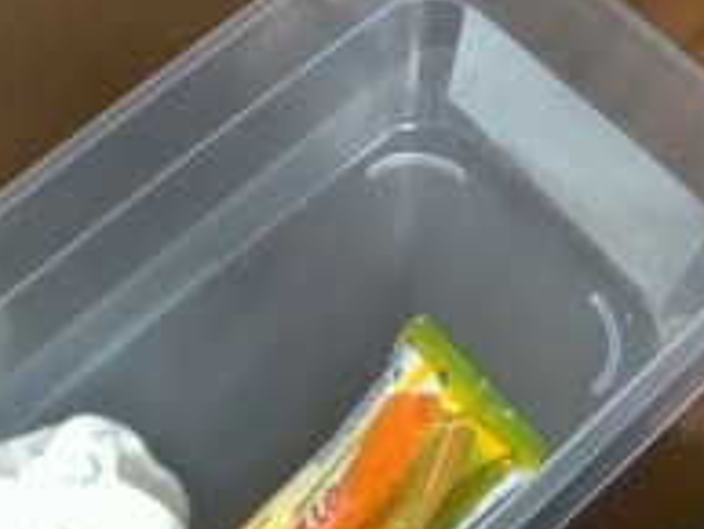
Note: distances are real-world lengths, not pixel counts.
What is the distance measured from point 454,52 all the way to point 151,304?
11.7 cm

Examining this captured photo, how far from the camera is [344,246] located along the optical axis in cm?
37.8

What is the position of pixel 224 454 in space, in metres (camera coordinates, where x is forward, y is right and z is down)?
(0.353, -0.039, 0.057)

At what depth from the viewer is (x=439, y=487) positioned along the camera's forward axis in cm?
33.7

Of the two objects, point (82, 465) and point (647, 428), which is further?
point (647, 428)

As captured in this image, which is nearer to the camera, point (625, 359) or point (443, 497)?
point (443, 497)

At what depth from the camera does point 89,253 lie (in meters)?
0.314

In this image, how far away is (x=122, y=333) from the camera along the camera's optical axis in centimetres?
36.1

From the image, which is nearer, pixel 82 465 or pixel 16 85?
pixel 82 465

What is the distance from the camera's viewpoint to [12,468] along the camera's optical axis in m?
0.323

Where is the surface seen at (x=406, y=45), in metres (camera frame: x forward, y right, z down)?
(0.349, 0.015, -0.064)

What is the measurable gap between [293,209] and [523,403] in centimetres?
9.4

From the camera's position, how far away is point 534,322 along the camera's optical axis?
368 mm

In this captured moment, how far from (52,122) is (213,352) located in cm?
10.4

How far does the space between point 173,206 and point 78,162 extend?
50 mm

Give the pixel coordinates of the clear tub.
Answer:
(607, 89)

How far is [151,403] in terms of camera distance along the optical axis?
358mm

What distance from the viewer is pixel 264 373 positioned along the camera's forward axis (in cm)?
36.3
